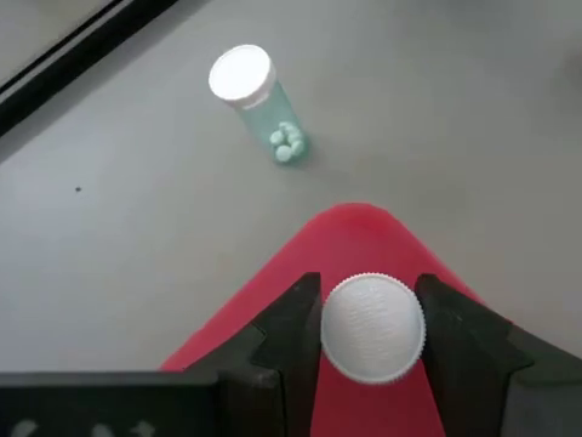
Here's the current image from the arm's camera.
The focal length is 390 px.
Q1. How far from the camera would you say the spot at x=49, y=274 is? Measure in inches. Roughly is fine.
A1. about 9 in

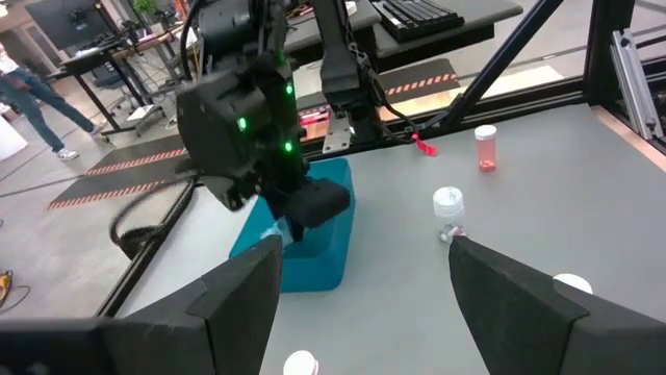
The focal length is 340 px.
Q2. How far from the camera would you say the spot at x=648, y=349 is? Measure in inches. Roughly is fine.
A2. about 2 in

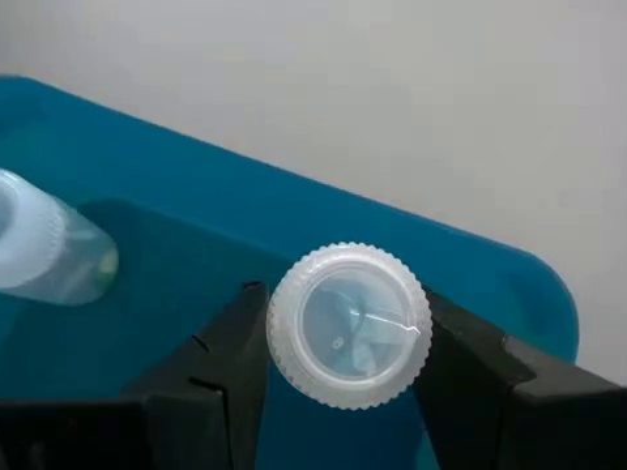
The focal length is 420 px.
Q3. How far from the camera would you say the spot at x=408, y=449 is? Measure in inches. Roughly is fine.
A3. about 6 in

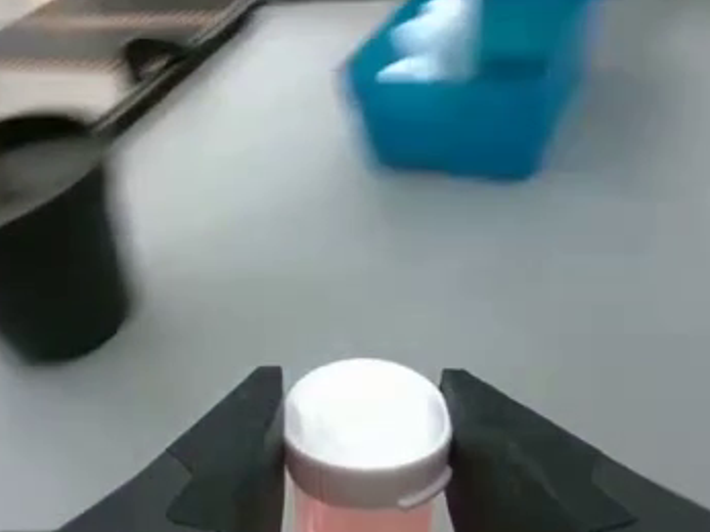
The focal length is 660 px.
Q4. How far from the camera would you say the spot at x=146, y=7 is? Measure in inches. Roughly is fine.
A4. about 134 in

